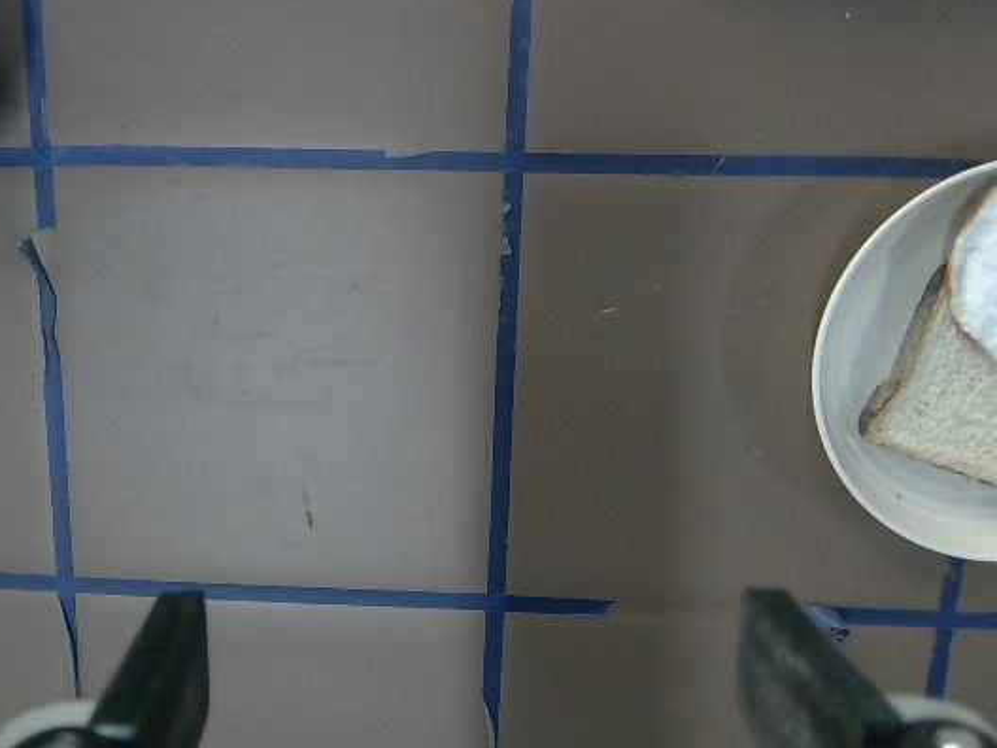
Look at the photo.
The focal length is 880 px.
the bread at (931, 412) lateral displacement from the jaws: right 24.8 centimeters
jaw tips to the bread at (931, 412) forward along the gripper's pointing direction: 26.9 centimeters
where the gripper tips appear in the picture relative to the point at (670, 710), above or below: above
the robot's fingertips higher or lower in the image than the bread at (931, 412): lower
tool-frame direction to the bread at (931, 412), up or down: down
